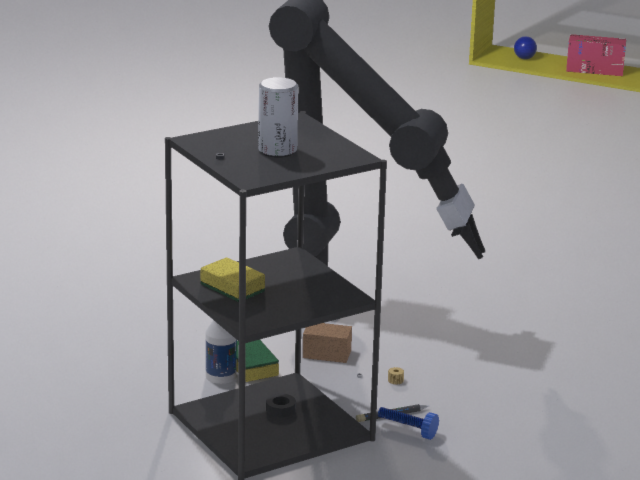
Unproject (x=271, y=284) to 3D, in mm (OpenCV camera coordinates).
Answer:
(-86, 79, 3181)

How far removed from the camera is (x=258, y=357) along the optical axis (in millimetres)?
3447

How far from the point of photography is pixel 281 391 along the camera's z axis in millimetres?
3371

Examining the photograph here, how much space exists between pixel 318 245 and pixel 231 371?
1.137 feet

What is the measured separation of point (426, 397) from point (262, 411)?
32.1 centimetres

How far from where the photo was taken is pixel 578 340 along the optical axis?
142.34 inches

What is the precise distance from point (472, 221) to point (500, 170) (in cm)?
92.5

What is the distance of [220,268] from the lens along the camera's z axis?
10.362 ft

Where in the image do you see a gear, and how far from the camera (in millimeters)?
(395, 375), 3423 millimeters

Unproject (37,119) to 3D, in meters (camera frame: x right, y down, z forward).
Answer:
(-0.738, -0.315, 4.677)

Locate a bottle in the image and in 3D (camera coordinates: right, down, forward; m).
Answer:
(220,355), at (-0.189, 0.219, 3.394)

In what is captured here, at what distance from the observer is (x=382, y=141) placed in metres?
4.591

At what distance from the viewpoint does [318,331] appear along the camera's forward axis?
138.05 inches

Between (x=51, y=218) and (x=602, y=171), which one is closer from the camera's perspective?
(x=51, y=218)

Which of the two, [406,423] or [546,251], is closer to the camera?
[406,423]

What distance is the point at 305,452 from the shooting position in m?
3.174

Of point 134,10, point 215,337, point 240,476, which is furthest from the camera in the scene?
point 134,10

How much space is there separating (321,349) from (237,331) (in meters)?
0.513

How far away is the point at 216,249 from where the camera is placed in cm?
397.1
